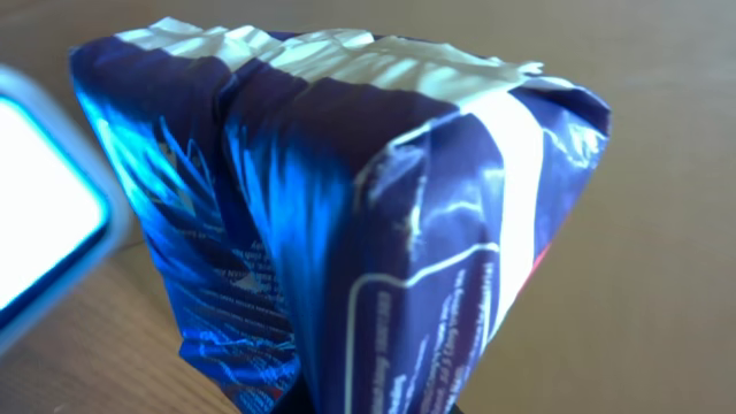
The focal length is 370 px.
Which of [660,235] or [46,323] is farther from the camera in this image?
[660,235]

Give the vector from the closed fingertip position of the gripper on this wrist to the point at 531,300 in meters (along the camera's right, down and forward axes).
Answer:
(0.141, 0.045, 0.217)

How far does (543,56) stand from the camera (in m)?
0.209

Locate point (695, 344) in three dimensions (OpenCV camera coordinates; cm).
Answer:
(29.5, 12.4, 33.0)

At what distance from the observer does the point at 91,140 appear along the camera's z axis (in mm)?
153

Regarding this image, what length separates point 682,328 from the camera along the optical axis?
0.320 m

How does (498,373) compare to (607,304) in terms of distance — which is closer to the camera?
(607,304)

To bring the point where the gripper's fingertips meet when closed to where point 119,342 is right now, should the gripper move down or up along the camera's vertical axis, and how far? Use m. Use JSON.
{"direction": "down", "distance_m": 0.051}

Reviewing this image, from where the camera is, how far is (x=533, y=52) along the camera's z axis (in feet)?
0.683

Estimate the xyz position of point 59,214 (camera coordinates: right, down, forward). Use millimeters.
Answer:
(-117, 4, 141)

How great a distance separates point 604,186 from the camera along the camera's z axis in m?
0.250

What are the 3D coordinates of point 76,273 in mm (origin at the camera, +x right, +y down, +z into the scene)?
(-114, 27, 146)

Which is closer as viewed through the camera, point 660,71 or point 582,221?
point 660,71

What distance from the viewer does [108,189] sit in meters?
0.158

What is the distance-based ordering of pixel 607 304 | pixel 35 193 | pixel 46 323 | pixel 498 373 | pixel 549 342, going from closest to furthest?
1. pixel 35 193
2. pixel 46 323
3. pixel 607 304
4. pixel 549 342
5. pixel 498 373

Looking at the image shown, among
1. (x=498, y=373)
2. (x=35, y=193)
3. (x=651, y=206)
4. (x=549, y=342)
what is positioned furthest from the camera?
(x=498, y=373)

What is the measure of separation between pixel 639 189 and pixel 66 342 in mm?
364

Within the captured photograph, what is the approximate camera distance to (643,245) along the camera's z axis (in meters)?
0.274

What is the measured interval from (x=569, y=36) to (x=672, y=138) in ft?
0.317

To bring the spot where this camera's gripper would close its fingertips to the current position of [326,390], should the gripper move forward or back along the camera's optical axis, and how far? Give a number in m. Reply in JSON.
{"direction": "back", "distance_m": 0.036}

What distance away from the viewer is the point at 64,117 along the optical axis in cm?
14.5

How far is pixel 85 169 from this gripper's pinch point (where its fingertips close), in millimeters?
135

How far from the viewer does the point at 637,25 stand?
198 millimetres

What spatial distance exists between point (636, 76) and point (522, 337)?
233 millimetres

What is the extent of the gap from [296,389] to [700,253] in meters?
0.338

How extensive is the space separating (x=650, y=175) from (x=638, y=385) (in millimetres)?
249

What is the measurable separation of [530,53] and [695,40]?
0.279ft
